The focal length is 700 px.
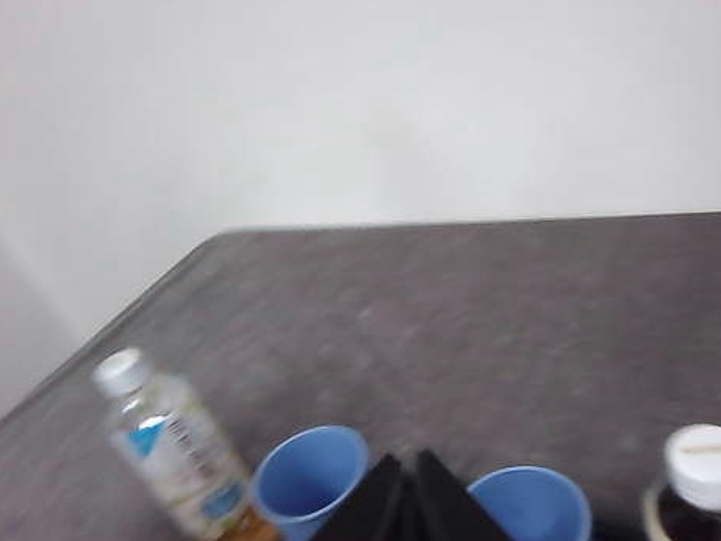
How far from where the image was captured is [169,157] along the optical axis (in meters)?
1.09

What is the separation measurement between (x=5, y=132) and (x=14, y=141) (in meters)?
0.02

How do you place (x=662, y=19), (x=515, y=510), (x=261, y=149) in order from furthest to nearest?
(x=261, y=149) → (x=662, y=19) → (x=515, y=510)

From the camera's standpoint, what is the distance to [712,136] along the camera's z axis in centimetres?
70.1

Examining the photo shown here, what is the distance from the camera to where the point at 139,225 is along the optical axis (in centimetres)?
123.2

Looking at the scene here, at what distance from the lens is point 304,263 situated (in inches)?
38.63

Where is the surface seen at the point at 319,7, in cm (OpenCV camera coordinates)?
(-4.5, -30.0, 82.8)

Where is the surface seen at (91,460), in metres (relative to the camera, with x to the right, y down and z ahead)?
(-0.288, 0.205, 0.771)

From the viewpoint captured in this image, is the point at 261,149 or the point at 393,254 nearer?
the point at 393,254

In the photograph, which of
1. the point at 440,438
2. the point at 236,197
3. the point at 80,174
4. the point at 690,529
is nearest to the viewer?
the point at 690,529

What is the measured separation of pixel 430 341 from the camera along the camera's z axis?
0.73 metres

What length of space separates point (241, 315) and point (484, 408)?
0.40m

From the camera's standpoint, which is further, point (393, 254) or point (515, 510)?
point (393, 254)

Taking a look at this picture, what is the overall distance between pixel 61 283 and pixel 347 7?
0.94m

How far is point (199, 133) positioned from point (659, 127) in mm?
625

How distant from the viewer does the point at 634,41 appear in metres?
0.68

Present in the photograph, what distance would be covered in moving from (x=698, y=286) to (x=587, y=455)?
227mm

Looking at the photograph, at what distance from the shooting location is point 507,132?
2.655 ft

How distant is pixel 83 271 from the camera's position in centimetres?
140.4

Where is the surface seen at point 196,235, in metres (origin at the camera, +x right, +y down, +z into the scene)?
(-0.269, -0.057, 1.184)

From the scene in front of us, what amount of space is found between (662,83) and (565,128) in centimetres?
11.3

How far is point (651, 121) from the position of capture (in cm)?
72.3

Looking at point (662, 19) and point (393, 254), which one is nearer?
point (662, 19)
